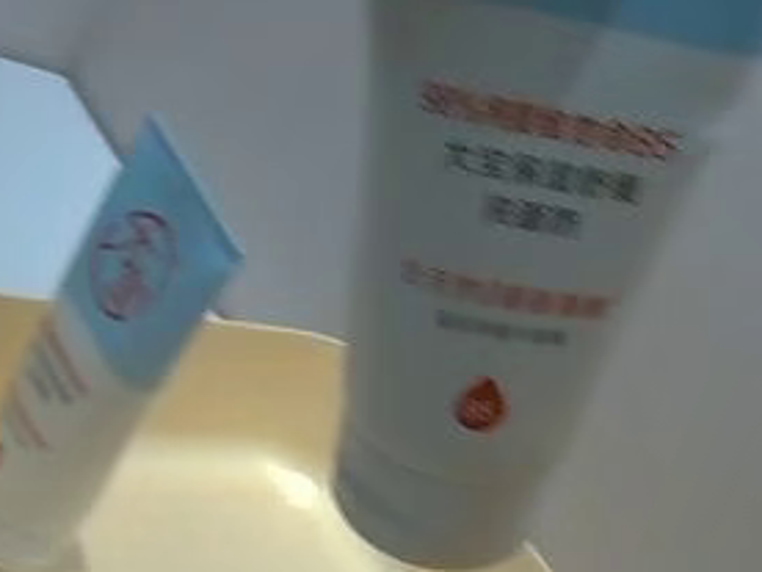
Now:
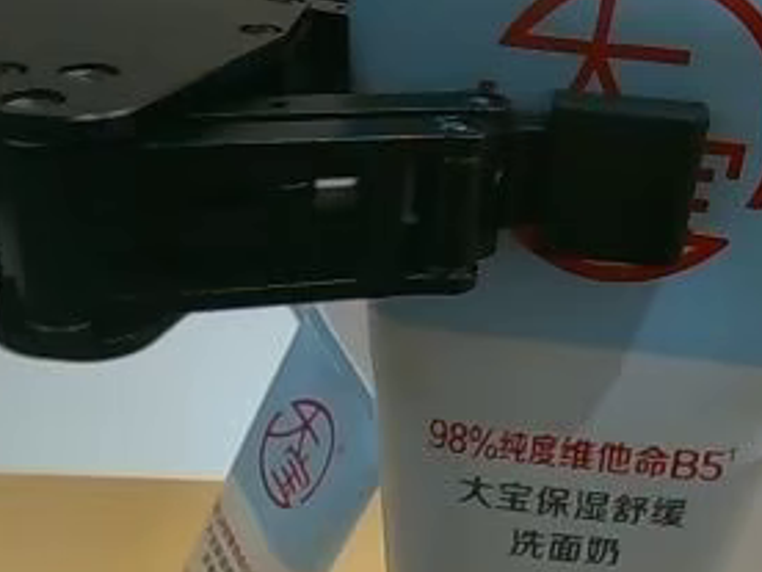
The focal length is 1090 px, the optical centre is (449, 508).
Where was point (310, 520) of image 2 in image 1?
[145, 334]
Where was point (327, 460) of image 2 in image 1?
[165, 273]
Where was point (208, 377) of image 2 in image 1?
[26, 201]
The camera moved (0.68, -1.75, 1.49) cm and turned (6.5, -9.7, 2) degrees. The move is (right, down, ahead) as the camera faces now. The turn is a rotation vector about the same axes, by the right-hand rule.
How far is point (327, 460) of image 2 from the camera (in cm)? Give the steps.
Same point in image 1: (165, 273)
Lens distortion: small
With the camera's turn undone = (165, 273) rotated by (-6.5, 9.7, -2) degrees = (353, 411)
Shift in y = 411 - 460 = -49 px
Pixels from centre = 411 - 508 = -97 px
Depth = (focal length × move down - pixels from centre × move ahead) / shift = (1090 × (-1.75) - (-97) × 1.49) / (-49) = (-1907.5 - (-144.53)) / (-49) = -1762.97 / (-49) = 36.0 cm
